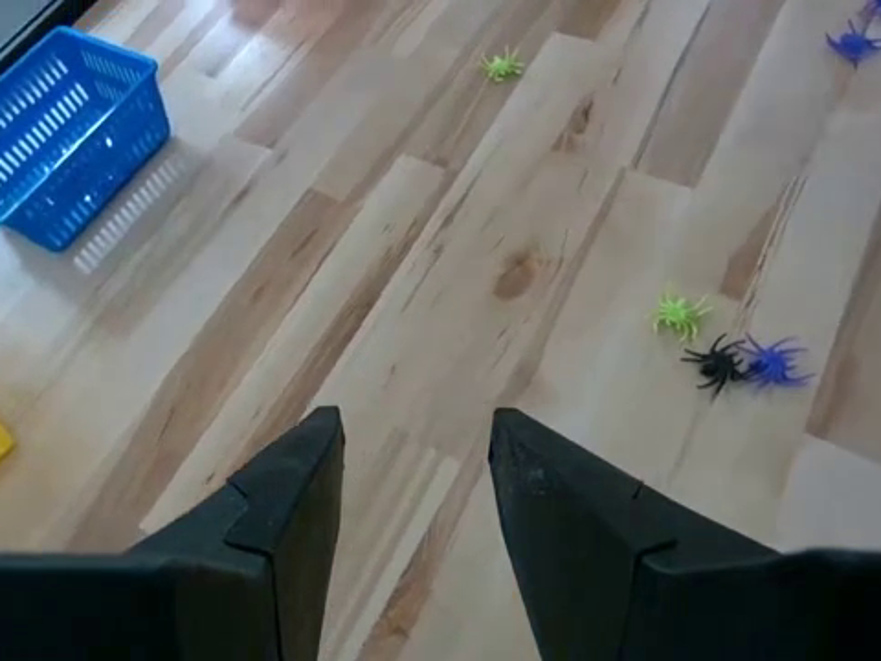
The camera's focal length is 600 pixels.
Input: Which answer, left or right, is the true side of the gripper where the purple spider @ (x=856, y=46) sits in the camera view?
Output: right
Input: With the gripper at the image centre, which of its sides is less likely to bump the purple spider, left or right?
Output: left
